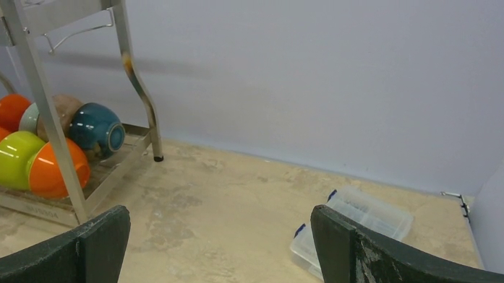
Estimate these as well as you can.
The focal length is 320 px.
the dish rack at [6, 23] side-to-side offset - Left 224 millimeters.
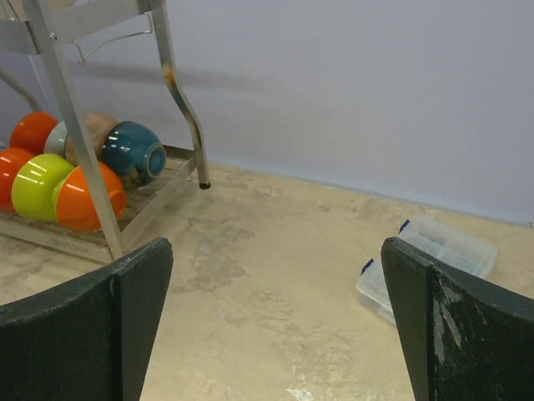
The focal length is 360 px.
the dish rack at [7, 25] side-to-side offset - Left 249 millimeters.
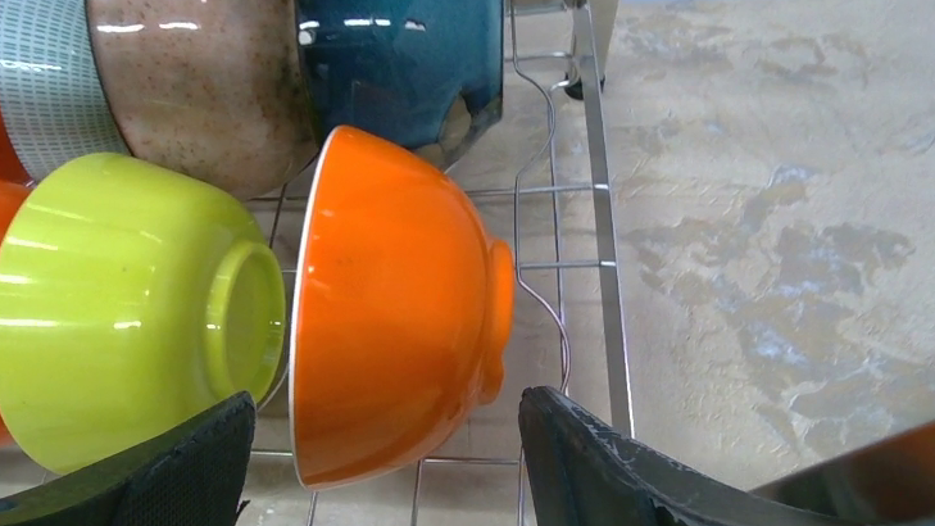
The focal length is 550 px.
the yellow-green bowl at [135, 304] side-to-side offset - Left 73 millimeters.
